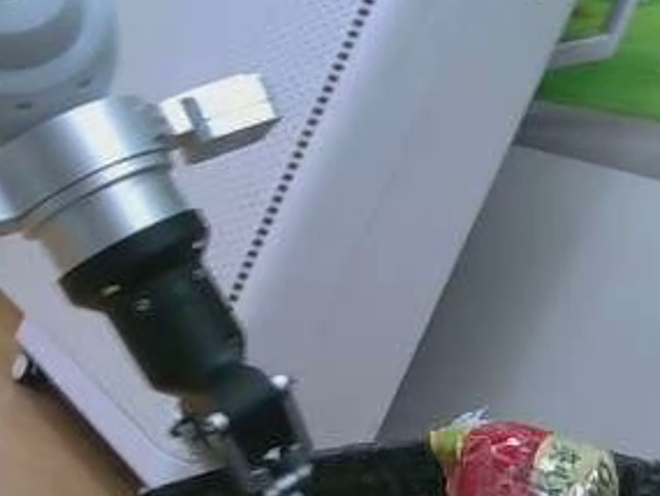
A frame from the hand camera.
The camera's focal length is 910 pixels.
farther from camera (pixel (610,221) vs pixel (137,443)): pixel (610,221)
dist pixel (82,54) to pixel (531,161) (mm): 1203
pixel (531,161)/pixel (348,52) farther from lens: pixel (531,161)
